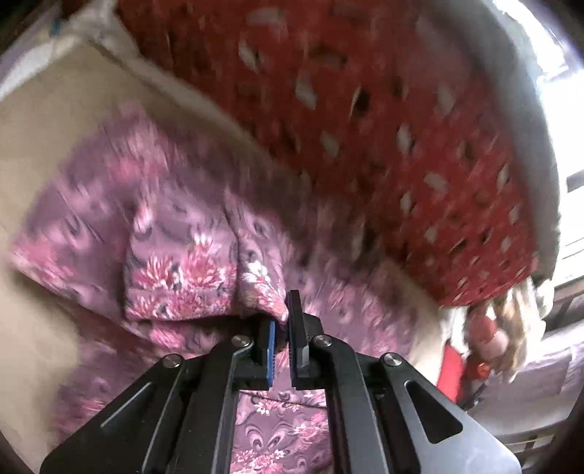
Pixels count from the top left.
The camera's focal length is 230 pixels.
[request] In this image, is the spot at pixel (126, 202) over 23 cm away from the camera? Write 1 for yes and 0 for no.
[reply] 0
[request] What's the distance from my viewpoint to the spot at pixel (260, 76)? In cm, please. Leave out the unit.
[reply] 21.0
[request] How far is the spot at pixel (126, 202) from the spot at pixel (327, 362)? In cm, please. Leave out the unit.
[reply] 15.9
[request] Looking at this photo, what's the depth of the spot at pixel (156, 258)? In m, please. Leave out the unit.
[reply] 0.095
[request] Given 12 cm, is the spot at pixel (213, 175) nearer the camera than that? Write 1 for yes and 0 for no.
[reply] 0
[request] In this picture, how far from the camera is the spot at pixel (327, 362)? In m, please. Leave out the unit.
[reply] 0.067
